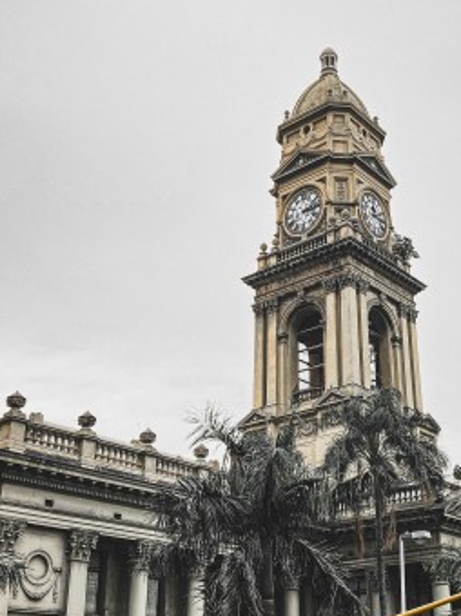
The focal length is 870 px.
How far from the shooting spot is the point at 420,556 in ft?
128

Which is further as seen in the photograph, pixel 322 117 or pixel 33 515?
pixel 322 117

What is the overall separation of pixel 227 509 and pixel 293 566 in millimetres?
2464

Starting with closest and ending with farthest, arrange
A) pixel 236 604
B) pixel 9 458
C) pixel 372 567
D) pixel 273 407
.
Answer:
pixel 236 604 → pixel 9 458 → pixel 372 567 → pixel 273 407

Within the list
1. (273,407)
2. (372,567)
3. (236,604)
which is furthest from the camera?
(273,407)

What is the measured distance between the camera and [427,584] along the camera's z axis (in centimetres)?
4017

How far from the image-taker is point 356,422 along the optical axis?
34.0m

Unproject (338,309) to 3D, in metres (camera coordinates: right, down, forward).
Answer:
(6.49, 0.13, 51.58)

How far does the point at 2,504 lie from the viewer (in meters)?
31.2

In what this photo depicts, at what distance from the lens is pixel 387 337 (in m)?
54.8

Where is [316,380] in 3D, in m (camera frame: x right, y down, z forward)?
(5.52, 4.65, 54.87)

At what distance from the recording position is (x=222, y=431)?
2342cm

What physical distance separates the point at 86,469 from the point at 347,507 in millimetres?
11813

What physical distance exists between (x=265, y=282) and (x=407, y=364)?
10631mm

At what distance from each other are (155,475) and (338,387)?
15.8 metres

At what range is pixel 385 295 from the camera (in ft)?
179

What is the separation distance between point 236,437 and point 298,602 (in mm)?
18677

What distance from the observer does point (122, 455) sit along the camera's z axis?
3571 cm

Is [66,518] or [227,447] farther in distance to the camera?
[66,518]

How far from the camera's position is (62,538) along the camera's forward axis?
32913 mm

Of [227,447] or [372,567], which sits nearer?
[227,447]

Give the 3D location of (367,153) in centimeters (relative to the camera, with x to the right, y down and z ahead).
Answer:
(937, -1051, 5880)

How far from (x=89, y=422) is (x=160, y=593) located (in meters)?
8.18
